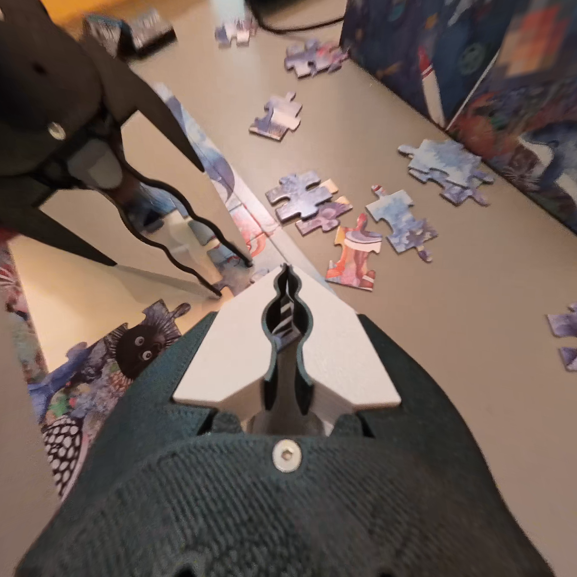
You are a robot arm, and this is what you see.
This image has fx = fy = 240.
(1) In terms of distance to the camera, which is greater: the point at (331,227) or the point at (213,338)?
Solution: point at (331,227)
(2) Based on this photo, what's the distance between the point at (398,132) and the point at (9,505) (centimeters)?
Solution: 39.0
(3) Which has the lower depth value, the point at (124,398) or the point at (453,95)?
Solution: point at (124,398)
(4) Q: distance between the point at (74,447) and the point at (213,338) (centimeters)?
Solution: 16.2
(5) From the viewpoint of this shot, is the point at (74,447) under 30 cm away?
Solution: yes
(6) What's the depth to the point at (398,132) (centimeters)?
Solution: 21.3
